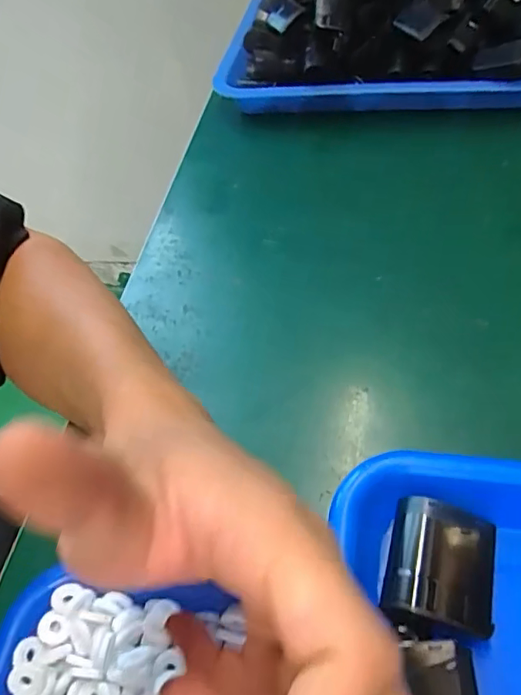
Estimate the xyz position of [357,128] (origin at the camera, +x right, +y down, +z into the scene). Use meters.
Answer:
(0.090, -0.202, 0.478)

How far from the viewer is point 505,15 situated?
1.576 ft

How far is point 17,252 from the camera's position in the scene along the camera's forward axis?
0.324 m

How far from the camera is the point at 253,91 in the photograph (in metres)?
0.477

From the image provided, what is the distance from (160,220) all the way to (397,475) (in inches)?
11.46

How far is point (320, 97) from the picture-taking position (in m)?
0.472

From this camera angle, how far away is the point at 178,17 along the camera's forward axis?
97.7 centimetres

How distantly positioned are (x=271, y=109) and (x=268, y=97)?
0.015m

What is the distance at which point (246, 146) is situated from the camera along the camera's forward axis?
47.9 centimetres

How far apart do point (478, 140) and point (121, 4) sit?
76.1 cm

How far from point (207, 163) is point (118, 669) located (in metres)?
0.377

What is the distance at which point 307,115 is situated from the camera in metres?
0.492

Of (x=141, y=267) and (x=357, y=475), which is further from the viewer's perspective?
(x=141, y=267)

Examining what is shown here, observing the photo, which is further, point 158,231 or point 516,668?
point 158,231

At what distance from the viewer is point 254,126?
499 millimetres

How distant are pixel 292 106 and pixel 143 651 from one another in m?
0.446

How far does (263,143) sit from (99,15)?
0.681 metres

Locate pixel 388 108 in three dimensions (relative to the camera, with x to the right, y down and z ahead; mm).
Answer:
(117, -219, 471)

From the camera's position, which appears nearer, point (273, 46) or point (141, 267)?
point (141, 267)

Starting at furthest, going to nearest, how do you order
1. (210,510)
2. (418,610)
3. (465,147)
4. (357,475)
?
(465,147) → (357,475) → (418,610) → (210,510)

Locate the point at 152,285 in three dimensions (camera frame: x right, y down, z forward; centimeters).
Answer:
(-7.7, -4.4, 38.2)

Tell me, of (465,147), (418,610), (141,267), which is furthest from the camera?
(465,147)

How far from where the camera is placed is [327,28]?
466 mm
